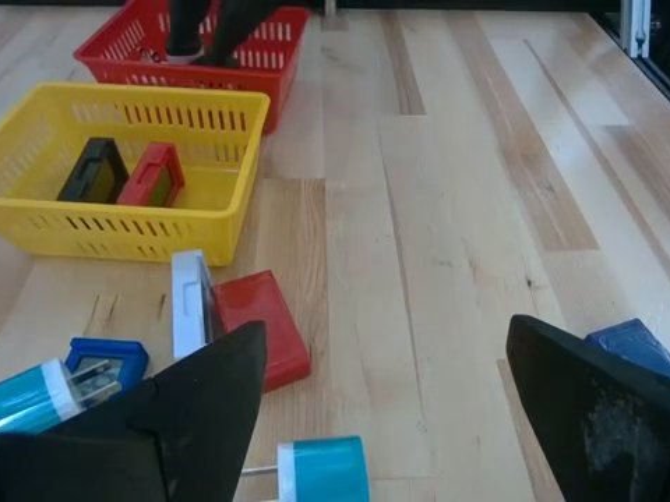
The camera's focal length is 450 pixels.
closer: the red flat block at pixel (x=268, y=300) or the black block at pixel (x=91, y=170): The red flat block.
deeper of the blue block at pixel (x=126, y=356) and point (x=426, y=77): Point (x=426, y=77).
further back: the light-blue cylinder at pixel (x=23, y=398) or point (x=342, y=279): Point (x=342, y=279).
distance from the blue block at pixel (x=126, y=356) to the black block at pixel (x=91, y=170): 123 millimetres.
estimated depth of point (x=219, y=138): 312 millimetres.
distant one of point (x=542, y=356), point (x=23, y=222): Point (x=23, y=222).
point (x=390, y=339) distance to camera: 244 millimetres.
